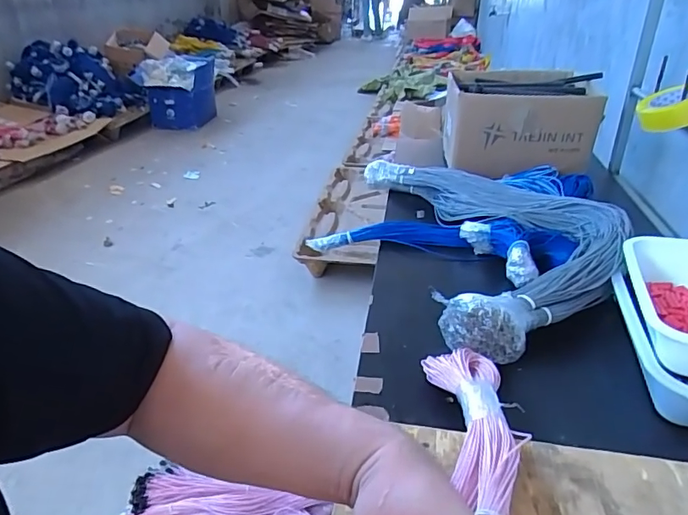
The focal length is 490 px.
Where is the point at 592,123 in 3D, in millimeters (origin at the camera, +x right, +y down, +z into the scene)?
(594, -321, 1179)

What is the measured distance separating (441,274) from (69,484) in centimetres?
99.1

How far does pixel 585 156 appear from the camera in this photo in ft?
4.116

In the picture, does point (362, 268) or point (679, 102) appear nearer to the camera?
point (679, 102)

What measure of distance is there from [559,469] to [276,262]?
1.722m

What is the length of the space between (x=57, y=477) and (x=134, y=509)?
0.211 metres

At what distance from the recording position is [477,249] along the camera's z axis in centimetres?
97.0

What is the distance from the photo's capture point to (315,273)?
204.3 cm

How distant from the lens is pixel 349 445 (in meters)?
0.310

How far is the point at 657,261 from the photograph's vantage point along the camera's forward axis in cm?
77.4

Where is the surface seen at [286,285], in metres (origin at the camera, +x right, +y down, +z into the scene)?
(-0.239, 0.119, 2.060)

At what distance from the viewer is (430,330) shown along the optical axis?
2.614 ft

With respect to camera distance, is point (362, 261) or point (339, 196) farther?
point (339, 196)

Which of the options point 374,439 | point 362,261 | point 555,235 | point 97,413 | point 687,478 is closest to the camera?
point 374,439

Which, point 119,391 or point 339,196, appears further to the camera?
point 339,196

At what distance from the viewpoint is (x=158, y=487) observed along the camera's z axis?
45.91 inches

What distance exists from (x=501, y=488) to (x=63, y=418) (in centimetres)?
36.0

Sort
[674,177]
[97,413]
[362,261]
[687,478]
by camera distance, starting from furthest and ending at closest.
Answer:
[362,261] → [674,177] → [687,478] → [97,413]

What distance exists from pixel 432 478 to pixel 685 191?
1.195 meters

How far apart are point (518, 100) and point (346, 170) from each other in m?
1.576

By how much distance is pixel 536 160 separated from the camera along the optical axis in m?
1.275

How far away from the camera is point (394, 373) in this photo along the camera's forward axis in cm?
69.4

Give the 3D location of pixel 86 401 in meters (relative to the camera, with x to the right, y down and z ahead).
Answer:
(-0.182, 0.102, 0.350)
